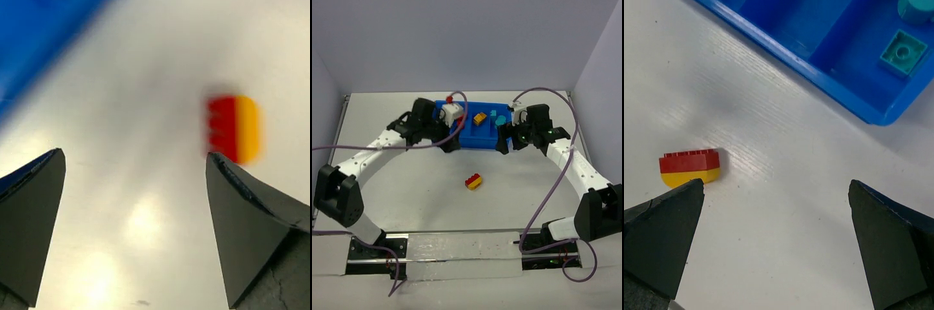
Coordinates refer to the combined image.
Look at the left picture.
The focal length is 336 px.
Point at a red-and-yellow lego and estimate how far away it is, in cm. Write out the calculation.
Position in the image: (234, 130)
Edge pixels: (208, 129), (259, 129)
Apparent size = 259 - 208 = 51 px
Physical size ≈ 4.7 cm
Depth = focal length × physical size / apparent size = 336 × 4.7 / 51 = 31.0 cm
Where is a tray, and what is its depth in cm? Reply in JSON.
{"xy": [3, 38], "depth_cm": 29.6}
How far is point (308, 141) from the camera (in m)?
0.344
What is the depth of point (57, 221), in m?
0.305
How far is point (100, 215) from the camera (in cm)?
31.1
